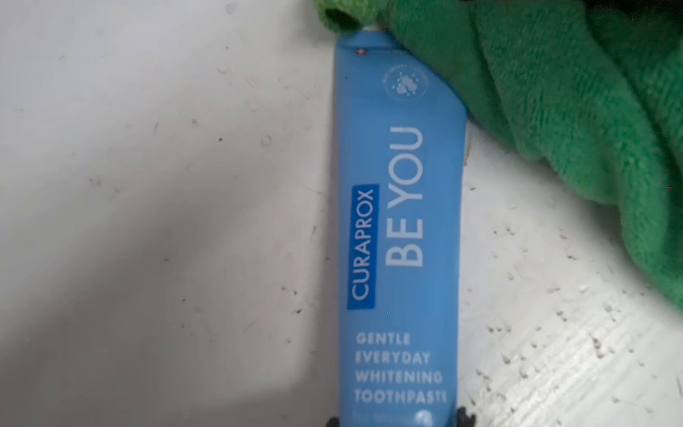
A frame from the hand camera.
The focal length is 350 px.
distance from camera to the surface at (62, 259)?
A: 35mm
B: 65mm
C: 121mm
C
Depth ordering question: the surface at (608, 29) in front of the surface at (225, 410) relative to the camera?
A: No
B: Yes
B
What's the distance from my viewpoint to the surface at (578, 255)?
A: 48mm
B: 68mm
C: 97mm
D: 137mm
C
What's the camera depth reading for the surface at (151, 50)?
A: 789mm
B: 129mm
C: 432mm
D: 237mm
B
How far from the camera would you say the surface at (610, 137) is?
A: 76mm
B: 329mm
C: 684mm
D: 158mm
A
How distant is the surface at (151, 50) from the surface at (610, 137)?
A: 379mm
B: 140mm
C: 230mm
B
